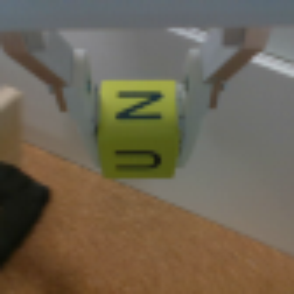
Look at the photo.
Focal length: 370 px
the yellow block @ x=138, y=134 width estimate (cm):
3.6
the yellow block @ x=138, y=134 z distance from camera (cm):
17.4
